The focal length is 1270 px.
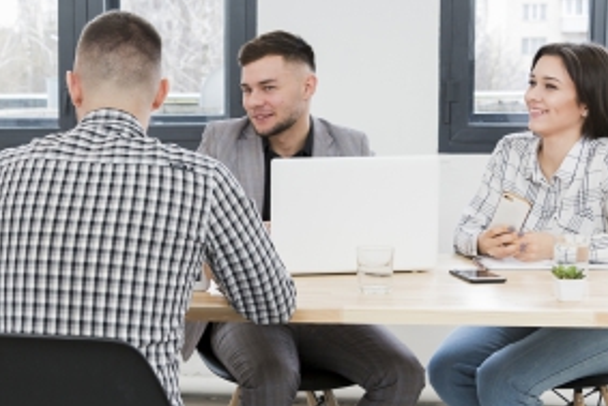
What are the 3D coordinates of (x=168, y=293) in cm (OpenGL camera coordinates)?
(-21, -14, -200)

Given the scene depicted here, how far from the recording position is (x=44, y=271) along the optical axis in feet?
6.45

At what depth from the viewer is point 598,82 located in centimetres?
338

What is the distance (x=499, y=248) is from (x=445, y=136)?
1557 mm

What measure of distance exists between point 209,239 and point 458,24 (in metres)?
2.72

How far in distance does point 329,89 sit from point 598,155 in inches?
55.0

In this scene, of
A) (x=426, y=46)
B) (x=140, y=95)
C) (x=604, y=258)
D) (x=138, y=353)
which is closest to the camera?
(x=138, y=353)

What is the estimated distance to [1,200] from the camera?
2.04 metres

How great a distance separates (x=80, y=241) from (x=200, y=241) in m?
0.20

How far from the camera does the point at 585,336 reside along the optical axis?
9.94 ft

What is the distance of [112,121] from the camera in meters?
2.10

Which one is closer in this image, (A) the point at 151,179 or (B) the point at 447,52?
(A) the point at 151,179

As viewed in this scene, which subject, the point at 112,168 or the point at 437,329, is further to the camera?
the point at 437,329

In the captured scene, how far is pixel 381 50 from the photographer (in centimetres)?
451

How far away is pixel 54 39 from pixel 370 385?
7.78 ft

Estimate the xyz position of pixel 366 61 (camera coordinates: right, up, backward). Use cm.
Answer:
(22, 50, -452)

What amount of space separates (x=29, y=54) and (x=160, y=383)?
3.35 m

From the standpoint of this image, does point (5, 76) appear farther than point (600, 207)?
Yes

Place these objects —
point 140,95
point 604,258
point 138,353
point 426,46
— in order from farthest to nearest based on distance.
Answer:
point 426,46 → point 604,258 → point 140,95 → point 138,353

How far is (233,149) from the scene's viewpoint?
3.50m

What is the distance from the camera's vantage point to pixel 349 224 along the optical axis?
276 cm

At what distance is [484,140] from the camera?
15.1ft

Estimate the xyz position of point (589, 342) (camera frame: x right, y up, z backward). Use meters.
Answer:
(0.67, -0.33, -3.02)
